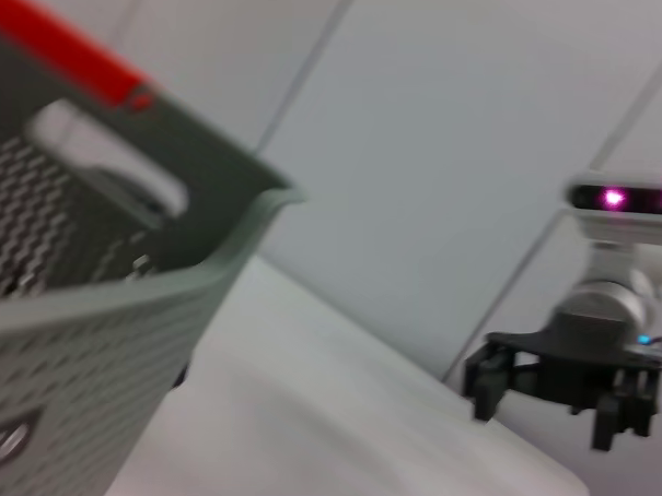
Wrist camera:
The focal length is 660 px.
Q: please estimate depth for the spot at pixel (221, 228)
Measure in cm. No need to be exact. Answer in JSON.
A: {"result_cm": 35}
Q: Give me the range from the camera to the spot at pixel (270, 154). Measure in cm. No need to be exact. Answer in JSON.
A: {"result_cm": 91}
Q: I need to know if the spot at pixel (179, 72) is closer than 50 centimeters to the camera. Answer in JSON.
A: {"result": false}
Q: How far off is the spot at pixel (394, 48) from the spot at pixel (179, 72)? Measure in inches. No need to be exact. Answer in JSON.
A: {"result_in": 11}
